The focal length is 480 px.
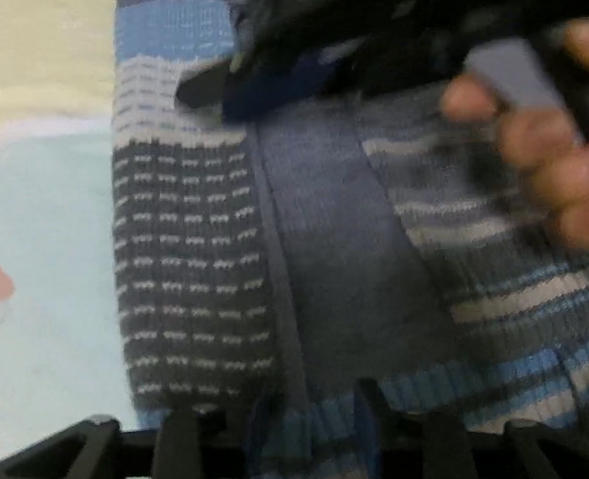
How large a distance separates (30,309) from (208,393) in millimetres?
89

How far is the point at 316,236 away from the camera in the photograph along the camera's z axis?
0.666ft

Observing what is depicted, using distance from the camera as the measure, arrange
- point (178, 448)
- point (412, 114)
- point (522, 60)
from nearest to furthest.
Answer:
1. point (178, 448)
2. point (522, 60)
3. point (412, 114)

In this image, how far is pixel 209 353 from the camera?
165 mm

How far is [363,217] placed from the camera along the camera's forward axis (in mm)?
214

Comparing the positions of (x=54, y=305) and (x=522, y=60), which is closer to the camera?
(x=522, y=60)

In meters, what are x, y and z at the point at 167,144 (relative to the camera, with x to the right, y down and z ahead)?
(-0.058, -0.044, 0.213)

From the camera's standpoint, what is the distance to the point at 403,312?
0.194 m

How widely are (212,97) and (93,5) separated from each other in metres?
0.201

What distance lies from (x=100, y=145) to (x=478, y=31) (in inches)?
7.29

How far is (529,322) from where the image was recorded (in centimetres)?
18.8

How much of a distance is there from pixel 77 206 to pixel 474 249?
185 millimetres

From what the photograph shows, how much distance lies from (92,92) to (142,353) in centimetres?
16.8

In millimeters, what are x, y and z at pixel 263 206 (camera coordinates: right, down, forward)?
(-13, -14, 204)

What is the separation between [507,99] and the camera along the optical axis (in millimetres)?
146

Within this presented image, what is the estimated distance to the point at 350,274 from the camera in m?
0.197

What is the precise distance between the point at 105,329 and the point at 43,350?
1.12 inches

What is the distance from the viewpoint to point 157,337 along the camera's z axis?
16.4 centimetres

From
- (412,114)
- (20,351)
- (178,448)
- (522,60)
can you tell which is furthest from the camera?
(412,114)

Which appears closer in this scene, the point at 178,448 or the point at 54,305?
the point at 178,448

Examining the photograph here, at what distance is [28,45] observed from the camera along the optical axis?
0.274 metres

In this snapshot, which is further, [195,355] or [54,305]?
[54,305]

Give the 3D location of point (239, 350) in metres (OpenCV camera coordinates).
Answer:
(-0.020, 0.039, 0.168)
